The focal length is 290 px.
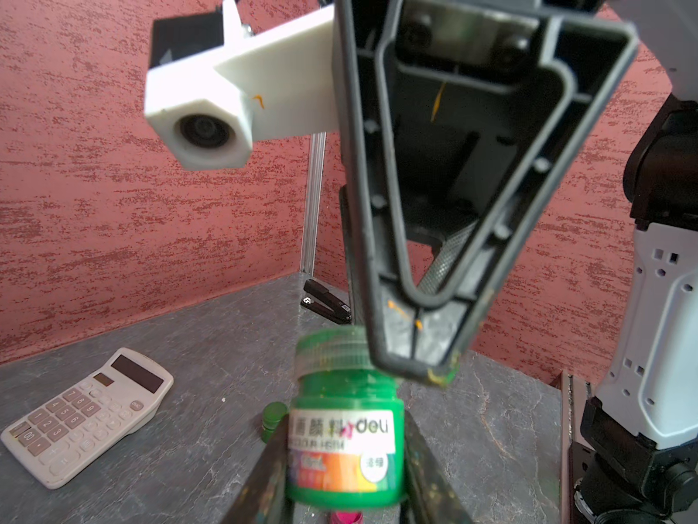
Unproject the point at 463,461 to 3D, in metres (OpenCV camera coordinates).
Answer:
(0.158, 0.256, 0.408)

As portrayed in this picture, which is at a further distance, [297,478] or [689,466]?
[689,466]

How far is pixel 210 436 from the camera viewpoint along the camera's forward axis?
1.256 feet

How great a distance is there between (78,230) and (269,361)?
0.386 meters

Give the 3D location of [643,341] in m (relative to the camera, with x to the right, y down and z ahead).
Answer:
(0.256, 0.064, 0.259)

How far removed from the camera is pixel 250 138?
0.118m

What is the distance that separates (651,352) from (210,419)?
19.33 inches

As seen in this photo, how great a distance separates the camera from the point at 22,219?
0.435 metres

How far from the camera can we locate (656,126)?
0.251 metres

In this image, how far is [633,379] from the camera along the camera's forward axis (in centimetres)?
27.1

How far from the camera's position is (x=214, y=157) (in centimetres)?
12.6

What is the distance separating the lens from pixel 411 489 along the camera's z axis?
0.071m

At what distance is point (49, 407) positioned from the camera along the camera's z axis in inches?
14.35

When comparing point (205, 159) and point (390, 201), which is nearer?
point (390, 201)

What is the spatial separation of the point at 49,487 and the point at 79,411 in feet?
0.277

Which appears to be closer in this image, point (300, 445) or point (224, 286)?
point (300, 445)

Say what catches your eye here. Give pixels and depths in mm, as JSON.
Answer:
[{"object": "calculator", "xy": [87, 412], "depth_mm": 363}, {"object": "green paint jar", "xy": [346, 435], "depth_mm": 68}]

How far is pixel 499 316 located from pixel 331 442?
2.362ft
